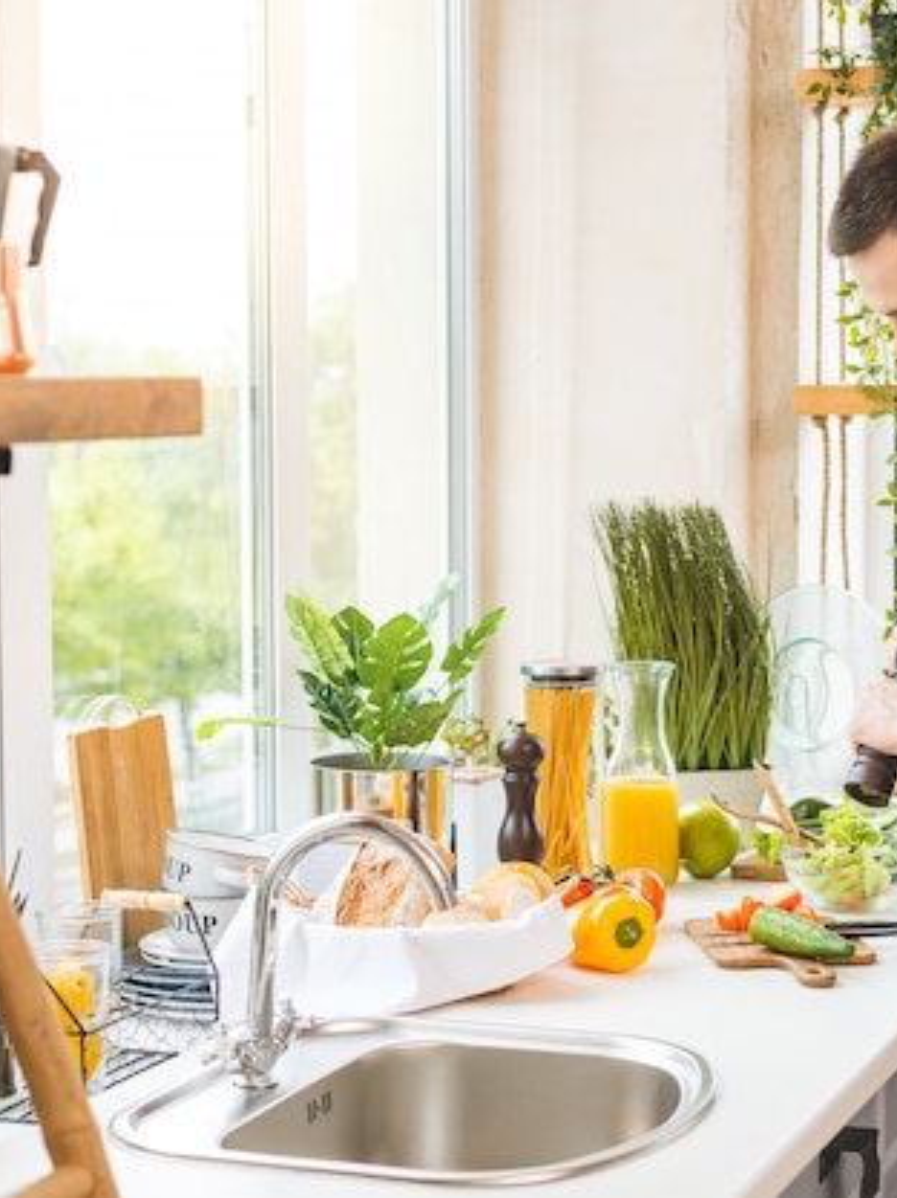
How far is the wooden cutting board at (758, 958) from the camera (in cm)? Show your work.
Opposite edges: (683, 931), (877, 961)
True span ≈ 22.3 cm
Span in pixels = √((877 − 683)² + (961 − 931)²) = 196 px
Focal length ≈ 2180 px
Distance = focal length × true span ÷ span in pixels = 2180 × 22.3 ÷ 196 = 248.0 cm
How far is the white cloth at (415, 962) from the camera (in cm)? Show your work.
Opposite edges: (214, 962), (571, 941)
True span ≈ 36.9 cm
Span in pixels = √((571 − 214)² + (962 − 941)²) = 358 px
Distance = focal length × true span ÷ span in pixels = 2180 × 36.9 ÷ 358 = 224.7 cm
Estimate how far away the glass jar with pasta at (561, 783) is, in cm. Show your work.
Opposite edges: (558, 663), (558, 877)
True span ≈ 28.4 cm
Span in pixels = 877 − 663 = 214 px
Distance = focal length × true span ÷ span in pixels = 2180 × 28.4 ÷ 214 = 289.3 cm
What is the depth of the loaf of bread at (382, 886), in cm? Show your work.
Opposite edges: (334, 909), (431, 909)
True span ≈ 10.5 cm
Span in pixels = 431 − 334 = 97 px
Distance = focal length × true span ÷ span in pixels = 2180 × 10.5 ÷ 97 = 236.0 cm
